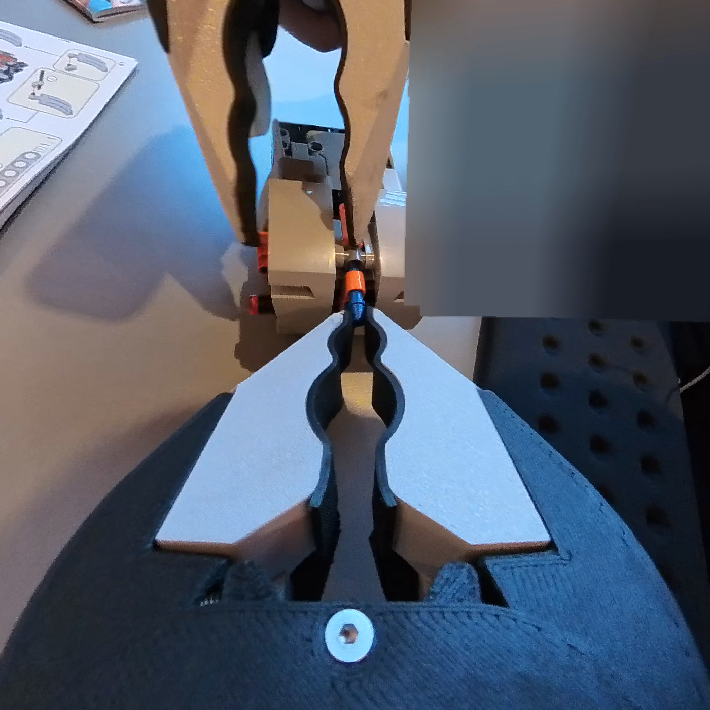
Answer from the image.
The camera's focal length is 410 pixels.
Question: From the grey table at pixel (85, 391), how far is the grey brick assembly at pixel (298, 244)?
Answer: 0.100 m.

Question: Nearer to camera: the spot at pixel (607, 340), or the grey table at pixel (85, 391)?
Answer: The grey table at pixel (85, 391).

Question: what depth is the grey brick assembly at pixel (298, 244) at
Answer: 0.147 m.

Question: distance from camera to the spot at pixel (151, 513)?
Answer: 0.070 m.

Question: Which is the closer of the two, the spot at pixel (73, 454) or the black perforated panel at pixel (597, 391)?
Answer: The spot at pixel (73, 454).

Question: Let me know whether the spot at pixel (225, 511) is farther from the camera than 0.1 m. Write 1 for yes and 0 for no.
Answer: 0

Question: Camera-to-spot at pixel (82, 397) range?
Answer: 0.157 m.

